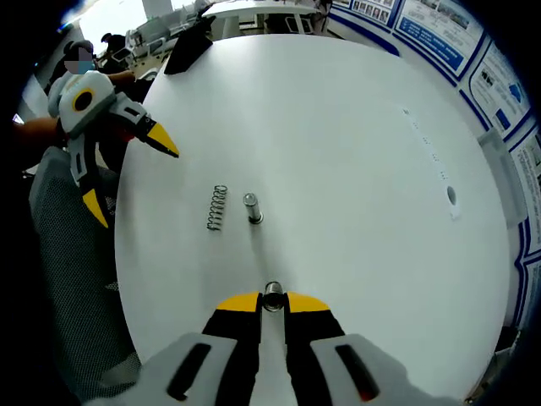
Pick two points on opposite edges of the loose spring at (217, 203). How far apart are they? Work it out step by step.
Physical size ≈ 5.6 cm
Opposite edges: (213, 230), (220, 184)
Size in the image = √((220 - 213)² + (230 - 184)²) = 47 px
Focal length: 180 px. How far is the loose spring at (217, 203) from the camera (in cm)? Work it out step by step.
Depth = focal length · physical size / size in the image = 180 · 5.6 / 47 = 21.4 cm
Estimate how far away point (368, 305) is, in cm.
17.2
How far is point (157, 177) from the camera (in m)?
0.216
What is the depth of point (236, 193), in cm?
21.1
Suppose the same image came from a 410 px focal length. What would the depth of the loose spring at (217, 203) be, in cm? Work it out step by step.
Depth = focal length · physical size / size in the image = 410 · 5.6 / 47 = 48.9 cm
